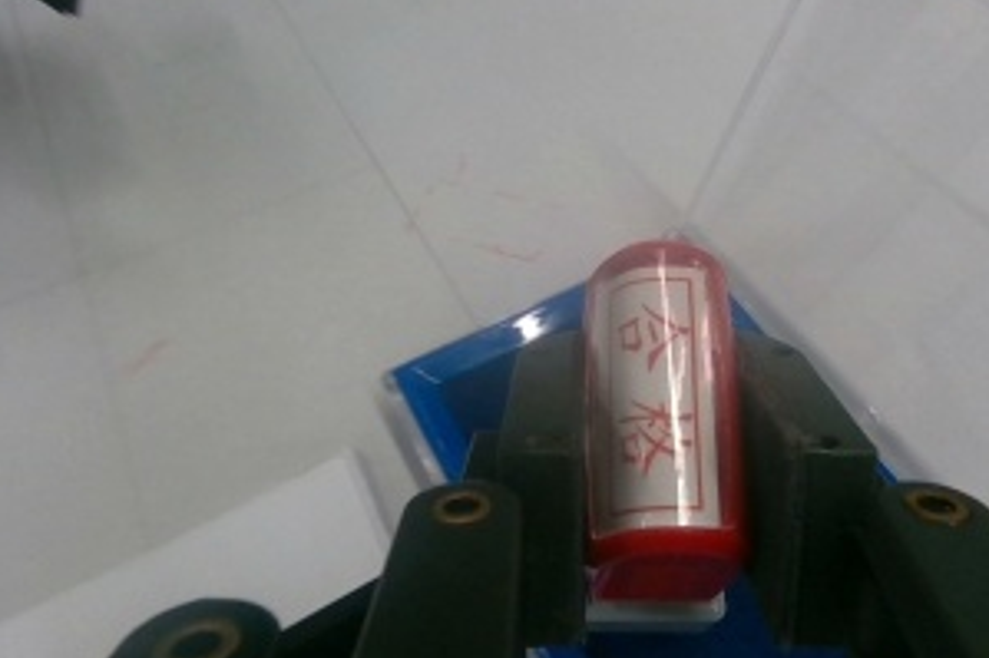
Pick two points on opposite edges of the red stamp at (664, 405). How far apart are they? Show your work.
Actual span ~ 4.5 cm
Opposite edges: (664, 243), (664, 603)
Span in the image = 603 - 243 = 360 px
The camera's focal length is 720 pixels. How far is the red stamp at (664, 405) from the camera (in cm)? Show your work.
Distance = focal length * actual span / span in the image = 720 * 4.5 / 360 = 9.0 cm
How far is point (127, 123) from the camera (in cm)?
24.8
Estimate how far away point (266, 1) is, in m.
0.289
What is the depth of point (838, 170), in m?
0.178
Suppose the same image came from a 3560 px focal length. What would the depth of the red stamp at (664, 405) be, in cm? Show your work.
Distance = focal length * actual span / span in the image = 3560 * 4.5 / 360 = 44.5 cm
